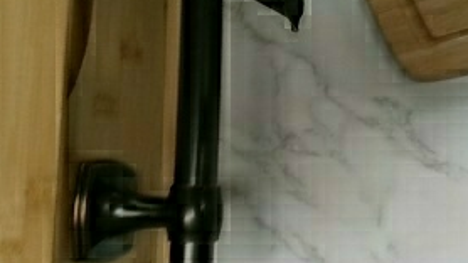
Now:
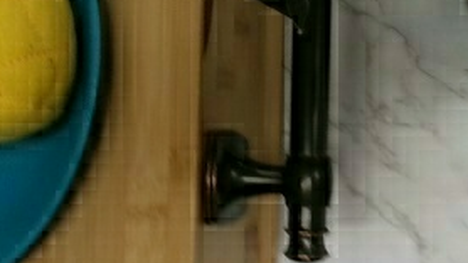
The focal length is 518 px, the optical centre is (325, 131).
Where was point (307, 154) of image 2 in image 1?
[192, 183]
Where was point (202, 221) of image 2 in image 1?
[67, 259]
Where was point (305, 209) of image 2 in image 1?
[189, 244]
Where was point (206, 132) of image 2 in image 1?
[75, 161]
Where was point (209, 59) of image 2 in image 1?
[83, 82]
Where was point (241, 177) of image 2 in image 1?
[116, 210]
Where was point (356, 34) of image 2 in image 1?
[263, 60]
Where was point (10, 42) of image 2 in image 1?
out of view
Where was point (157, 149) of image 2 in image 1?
[14, 179]
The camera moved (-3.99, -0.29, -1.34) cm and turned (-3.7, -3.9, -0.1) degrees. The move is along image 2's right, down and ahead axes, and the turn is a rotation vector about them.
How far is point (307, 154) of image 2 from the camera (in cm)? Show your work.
Same point in image 1: (192, 183)
Lens distortion: small
With the camera's turn undone = (192, 183) rotated by (3.7, 3.9, 0.1) degrees = (229, 149)
Disparity in x = 229 − 307 = -78 px
Pixels from centre = 229 − 325 = -96 px
Depth = (focal length × move right − pixels from centre × move ahead) / disparity = (518 × (-3.99) − (-96) × (-1.34)) / (-78) = (-2066.82 − 128.64) / (-78) = -2195.46 / (-78) = 28.1 cm
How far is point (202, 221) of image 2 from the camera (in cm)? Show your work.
Same point in image 1: (67, 259)
Lens distortion: small
With the camera's turn undone = (67, 259) rotated by (3.7, 3.9, 0.1) degrees = (113, 220)
Disparity in x = 113 − 202 = -89 px
Pixels from centre = 113 − 325 = -212 px
Depth = (focal length × move right − pixels from centre × move ahead) / disparity = (518 × (-3.99) − (-212) × (-1.34)) / (-89) = (-2066.82 − 284.08) / (-89) = -2350.9 / (-89) = 26.4 cm
